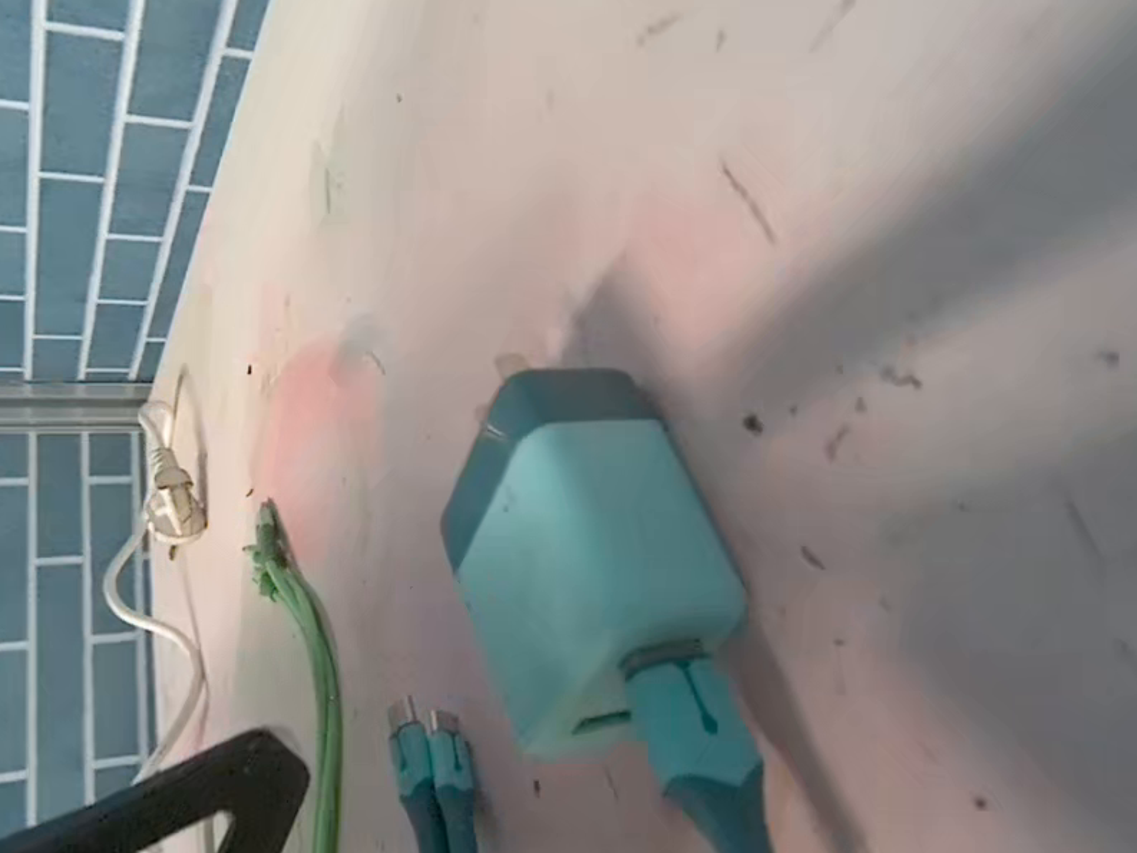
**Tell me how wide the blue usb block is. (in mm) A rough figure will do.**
~42mm

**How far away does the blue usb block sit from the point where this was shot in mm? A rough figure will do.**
~138mm

